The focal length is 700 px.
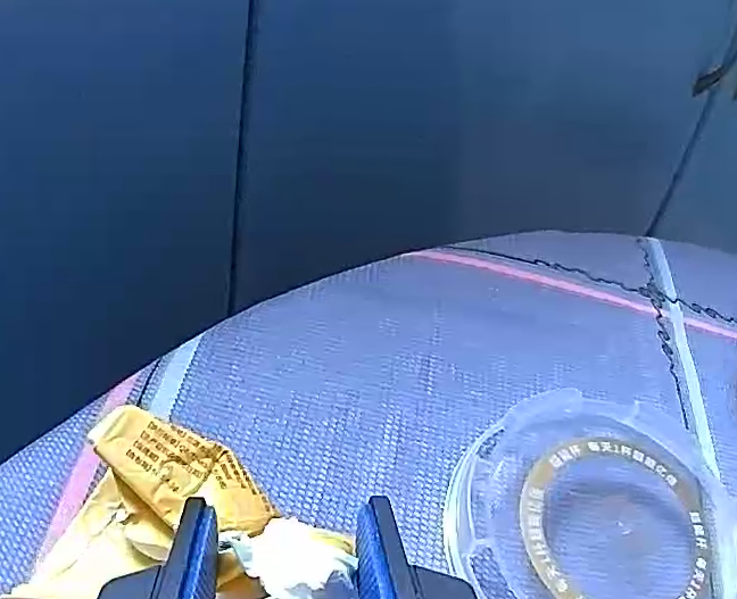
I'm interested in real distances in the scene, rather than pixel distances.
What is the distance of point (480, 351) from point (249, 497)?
0.318ft

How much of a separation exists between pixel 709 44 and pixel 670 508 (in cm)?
38.4

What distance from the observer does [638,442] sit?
18.4 cm

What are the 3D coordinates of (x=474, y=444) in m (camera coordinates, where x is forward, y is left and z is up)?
(0.178, -0.028, -0.037)

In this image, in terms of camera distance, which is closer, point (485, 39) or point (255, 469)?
point (255, 469)

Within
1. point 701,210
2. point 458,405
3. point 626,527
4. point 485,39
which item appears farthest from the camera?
point 701,210

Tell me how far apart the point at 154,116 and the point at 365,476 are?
182 millimetres

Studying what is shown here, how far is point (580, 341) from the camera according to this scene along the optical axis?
0.22m

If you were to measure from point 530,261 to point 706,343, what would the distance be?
0.240 feet

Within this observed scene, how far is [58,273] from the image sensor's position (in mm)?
301

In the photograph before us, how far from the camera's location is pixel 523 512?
0.16 meters

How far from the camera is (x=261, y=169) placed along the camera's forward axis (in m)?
0.33

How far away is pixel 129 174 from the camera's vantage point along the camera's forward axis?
287 millimetres

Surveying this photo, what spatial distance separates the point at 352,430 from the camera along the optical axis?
180 mm

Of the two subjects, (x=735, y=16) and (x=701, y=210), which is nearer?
(x=735, y=16)

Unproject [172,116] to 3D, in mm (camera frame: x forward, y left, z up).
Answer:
(280, 80, 78)

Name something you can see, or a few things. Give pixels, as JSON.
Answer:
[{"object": "crumpled yellow-and-white wrapper", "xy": [168, 505]}]

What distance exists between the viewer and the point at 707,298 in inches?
10.16
